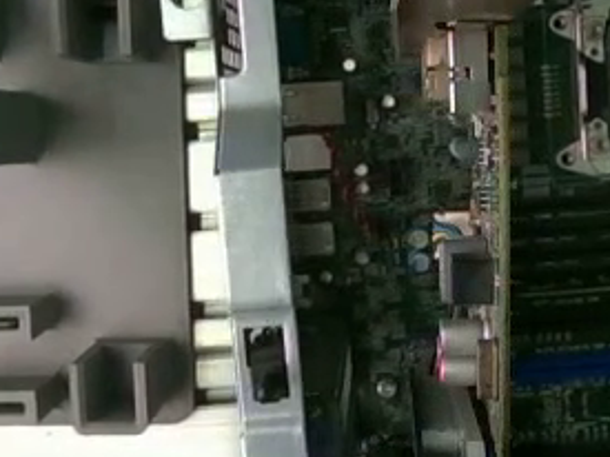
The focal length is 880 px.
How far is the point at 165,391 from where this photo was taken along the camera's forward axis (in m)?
0.383

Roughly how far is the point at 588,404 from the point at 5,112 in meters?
0.269

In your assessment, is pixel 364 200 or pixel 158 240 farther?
pixel 158 240

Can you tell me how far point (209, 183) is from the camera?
0.391 meters

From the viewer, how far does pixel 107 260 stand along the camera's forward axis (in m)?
0.395

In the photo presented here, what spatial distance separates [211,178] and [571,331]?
0.169m

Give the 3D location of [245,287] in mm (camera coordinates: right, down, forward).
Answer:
(-14, 15, 222)

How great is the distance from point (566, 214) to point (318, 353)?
0.123m

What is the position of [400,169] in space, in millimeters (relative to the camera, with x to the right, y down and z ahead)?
(40, -24, 358)

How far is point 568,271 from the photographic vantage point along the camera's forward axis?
357 millimetres

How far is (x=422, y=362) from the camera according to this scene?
0.371 meters

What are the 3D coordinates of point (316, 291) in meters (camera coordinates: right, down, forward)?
(0.005, 0.026, 0.361)

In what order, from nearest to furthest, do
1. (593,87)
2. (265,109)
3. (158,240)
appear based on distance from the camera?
(265,109) < (593,87) < (158,240)

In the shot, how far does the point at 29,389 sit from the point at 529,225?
0.721ft

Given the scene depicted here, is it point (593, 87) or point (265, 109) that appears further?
point (593, 87)

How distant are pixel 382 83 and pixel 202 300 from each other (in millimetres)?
127

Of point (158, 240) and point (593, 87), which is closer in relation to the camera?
point (593, 87)

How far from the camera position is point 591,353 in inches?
14.28

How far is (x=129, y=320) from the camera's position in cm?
39.7

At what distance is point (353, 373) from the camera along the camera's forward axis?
0.364 metres

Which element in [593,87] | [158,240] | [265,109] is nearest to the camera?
[265,109]

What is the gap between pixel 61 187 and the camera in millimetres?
393

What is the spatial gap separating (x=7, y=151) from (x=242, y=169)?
0.176 m
